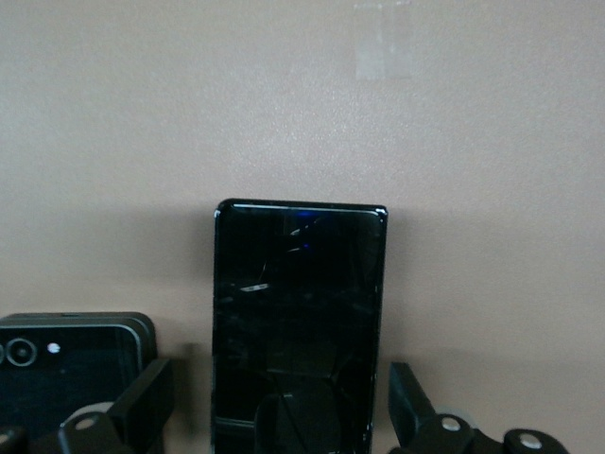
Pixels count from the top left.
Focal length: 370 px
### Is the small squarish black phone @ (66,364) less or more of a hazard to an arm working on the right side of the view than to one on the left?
Less

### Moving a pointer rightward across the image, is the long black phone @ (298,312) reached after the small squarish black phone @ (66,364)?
Yes

